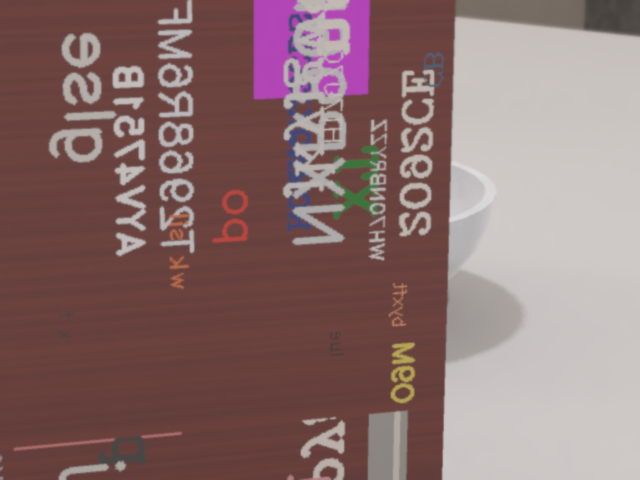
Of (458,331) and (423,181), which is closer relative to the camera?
(423,181)

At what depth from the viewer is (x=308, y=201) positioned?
34.7cm

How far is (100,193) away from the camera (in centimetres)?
33.5

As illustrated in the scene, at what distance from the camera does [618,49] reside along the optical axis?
0.993 metres

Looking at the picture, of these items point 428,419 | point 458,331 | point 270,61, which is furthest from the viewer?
point 458,331

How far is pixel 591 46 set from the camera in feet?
3.285

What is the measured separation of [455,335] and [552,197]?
0.166 metres

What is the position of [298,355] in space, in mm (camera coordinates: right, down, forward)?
(-4, 22, 354)

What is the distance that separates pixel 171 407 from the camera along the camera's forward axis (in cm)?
35.0

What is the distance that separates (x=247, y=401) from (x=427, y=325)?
0.037m

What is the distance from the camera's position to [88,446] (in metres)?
0.347

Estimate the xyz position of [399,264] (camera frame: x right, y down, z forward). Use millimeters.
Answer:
(15, 5, 355)

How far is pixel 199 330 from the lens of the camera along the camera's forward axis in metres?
0.347

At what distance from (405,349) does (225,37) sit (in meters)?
0.070

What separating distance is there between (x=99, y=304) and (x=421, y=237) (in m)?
0.061

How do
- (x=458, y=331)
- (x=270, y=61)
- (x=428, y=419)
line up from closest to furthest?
(x=270, y=61) < (x=428, y=419) < (x=458, y=331)

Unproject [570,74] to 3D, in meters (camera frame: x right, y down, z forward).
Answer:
(0.121, -0.080, 0.921)

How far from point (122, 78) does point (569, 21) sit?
5.047 metres

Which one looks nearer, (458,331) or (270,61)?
(270,61)

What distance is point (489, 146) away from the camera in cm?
76.3

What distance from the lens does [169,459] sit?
1.155 feet
